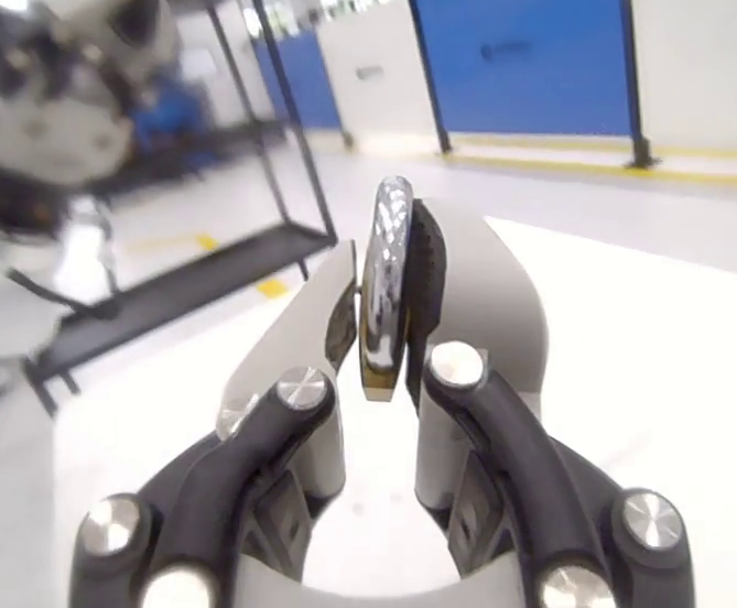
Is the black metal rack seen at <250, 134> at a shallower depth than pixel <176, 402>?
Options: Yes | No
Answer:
No
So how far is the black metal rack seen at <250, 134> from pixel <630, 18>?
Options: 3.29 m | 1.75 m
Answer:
1.75 m
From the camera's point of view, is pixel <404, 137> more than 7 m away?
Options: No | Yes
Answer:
No
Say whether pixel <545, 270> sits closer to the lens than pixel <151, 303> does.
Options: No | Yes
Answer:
Yes
